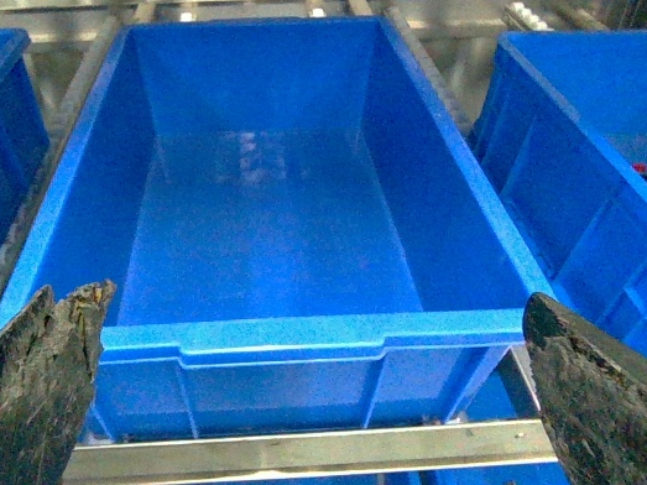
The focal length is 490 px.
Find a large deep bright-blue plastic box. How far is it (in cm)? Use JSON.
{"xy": [313, 253], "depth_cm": 57.9}
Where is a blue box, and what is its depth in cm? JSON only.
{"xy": [569, 113], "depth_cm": 47.5}
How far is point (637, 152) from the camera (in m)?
0.70
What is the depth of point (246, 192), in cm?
66.5
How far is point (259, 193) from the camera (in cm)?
66.2
